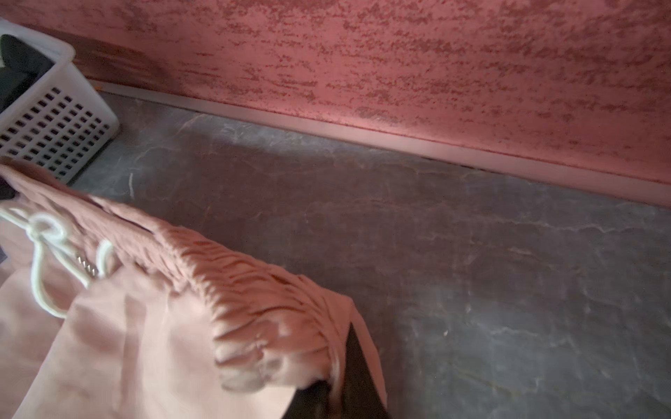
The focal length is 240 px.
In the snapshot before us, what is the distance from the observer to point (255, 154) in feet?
0.98

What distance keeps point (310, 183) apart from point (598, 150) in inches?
10.25

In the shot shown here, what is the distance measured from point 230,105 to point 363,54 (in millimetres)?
226

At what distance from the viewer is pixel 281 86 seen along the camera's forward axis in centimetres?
29.2

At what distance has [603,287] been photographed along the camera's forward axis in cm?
17.2

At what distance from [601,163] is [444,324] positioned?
19.3 centimetres

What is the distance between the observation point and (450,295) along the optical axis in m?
0.19

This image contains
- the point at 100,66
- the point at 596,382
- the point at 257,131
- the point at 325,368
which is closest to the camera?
the point at 325,368

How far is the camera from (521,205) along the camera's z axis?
0.679 ft

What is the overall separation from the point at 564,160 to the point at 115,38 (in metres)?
0.57

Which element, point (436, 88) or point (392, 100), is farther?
point (392, 100)

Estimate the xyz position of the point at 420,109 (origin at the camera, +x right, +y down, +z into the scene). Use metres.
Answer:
(0.091, -0.088, 0.238)

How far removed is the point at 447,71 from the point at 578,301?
0.19 m

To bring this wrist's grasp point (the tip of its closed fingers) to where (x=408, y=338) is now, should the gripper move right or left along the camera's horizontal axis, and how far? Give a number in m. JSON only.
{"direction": "right", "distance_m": 0.061}

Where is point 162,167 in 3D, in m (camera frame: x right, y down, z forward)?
(-0.233, -0.047, 0.326)

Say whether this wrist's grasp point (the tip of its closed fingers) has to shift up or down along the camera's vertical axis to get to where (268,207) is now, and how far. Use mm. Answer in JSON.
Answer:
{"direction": "up", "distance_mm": 46}

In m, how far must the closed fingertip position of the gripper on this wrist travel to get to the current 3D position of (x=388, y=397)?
0.12

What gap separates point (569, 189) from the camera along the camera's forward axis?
0.20 meters

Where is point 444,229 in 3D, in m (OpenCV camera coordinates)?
(0.102, 0.023, 0.213)

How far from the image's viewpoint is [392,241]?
0.22 metres

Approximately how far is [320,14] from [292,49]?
0.05 m

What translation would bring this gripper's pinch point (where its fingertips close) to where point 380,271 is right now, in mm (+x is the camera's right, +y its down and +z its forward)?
(45, 7, 116)

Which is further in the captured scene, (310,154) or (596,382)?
(310,154)

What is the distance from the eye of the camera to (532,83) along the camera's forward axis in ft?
0.58

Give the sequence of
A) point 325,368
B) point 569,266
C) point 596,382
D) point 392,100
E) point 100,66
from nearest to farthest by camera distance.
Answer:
1. point 325,368
2. point 596,382
3. point 569,266
4. point 392,100
5. point 100,66

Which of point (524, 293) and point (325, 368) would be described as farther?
point (524, 293)

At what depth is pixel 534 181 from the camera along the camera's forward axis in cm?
21.3
